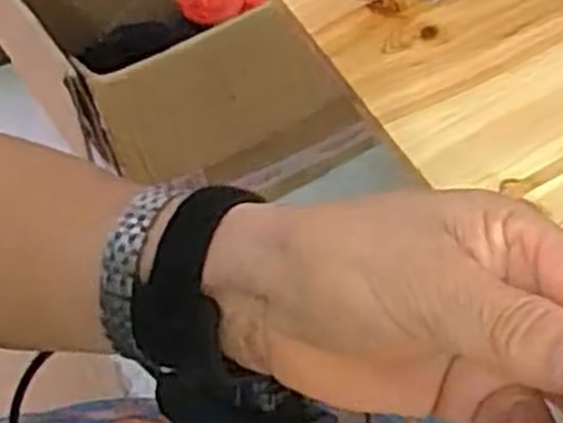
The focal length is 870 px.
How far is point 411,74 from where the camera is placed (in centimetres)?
42.9

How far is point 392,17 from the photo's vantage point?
452mm

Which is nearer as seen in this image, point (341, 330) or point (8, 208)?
point (341, 330)

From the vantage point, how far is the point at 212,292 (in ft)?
0.915

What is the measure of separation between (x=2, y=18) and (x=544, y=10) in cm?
79.5

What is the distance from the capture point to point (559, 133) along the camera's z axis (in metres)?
0.402

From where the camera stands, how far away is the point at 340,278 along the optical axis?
240mm

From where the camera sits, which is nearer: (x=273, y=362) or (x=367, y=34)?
(x=273, y=362)

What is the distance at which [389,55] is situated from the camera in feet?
1.435

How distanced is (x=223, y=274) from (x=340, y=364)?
1.78 inches

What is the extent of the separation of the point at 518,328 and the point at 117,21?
51.93 inches

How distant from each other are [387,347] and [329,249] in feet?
0.105

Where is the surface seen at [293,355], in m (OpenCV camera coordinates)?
(0.004, 0.044, 0.269)

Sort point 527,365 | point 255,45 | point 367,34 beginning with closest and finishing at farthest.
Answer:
point 527,365 → point 367,34 → point 255,45

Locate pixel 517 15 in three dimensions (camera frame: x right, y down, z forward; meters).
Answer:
(0.123, -0.103, 0.445)

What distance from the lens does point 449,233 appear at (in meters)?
0.245

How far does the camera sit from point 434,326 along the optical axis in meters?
0.231

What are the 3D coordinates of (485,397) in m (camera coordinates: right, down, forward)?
(0.062, 0.056, 0.262)

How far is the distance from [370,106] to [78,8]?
3.585 ft

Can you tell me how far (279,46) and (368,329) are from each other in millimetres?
757

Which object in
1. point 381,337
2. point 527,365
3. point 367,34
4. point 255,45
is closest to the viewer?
point 527,365

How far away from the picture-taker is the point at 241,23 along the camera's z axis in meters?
0.968
